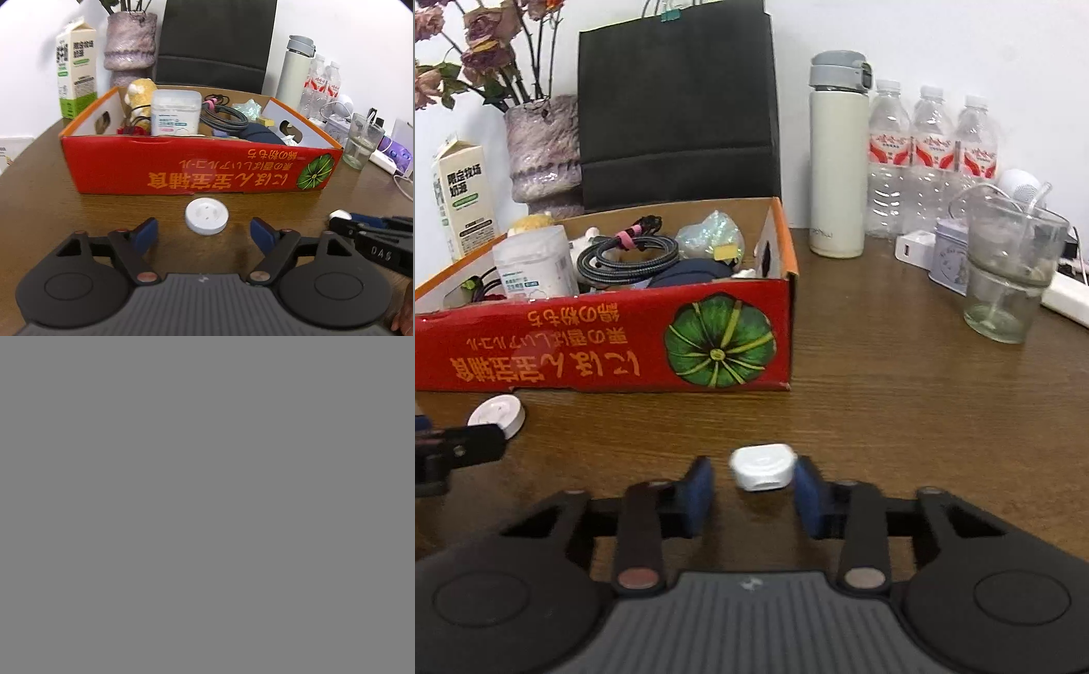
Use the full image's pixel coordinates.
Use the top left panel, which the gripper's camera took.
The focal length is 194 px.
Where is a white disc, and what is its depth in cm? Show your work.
Position in the image: (207, 216)
Edges: (185, 216), (228, 216)
Apparent size = 228 − 185 = 43 px
Physical size ≈ 4.1 cm
Distance from the camera = focal length × physical size / apparent size = 194 × 4.1 / 43 = 18.5 cm
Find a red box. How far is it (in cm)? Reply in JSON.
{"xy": [195, 165], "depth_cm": 17.8}
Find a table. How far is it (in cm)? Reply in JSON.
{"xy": [52, 202], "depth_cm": 16.5}
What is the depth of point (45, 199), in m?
0.165
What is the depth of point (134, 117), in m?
0.279
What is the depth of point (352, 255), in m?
0.063
